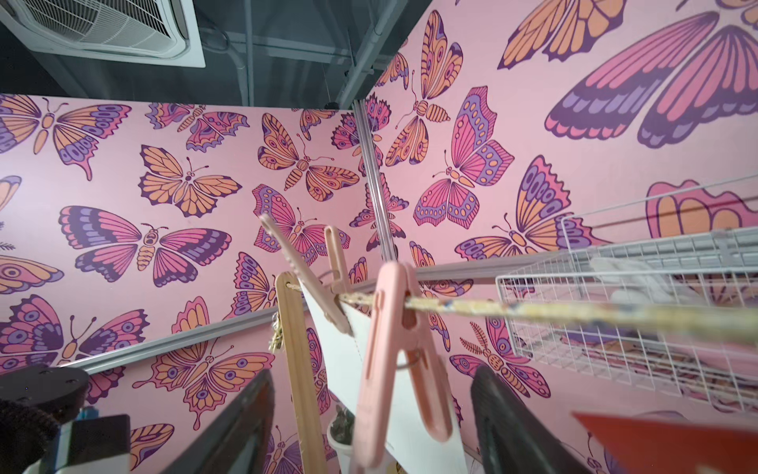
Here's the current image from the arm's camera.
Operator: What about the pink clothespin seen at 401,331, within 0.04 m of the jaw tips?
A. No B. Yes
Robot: B. Yes
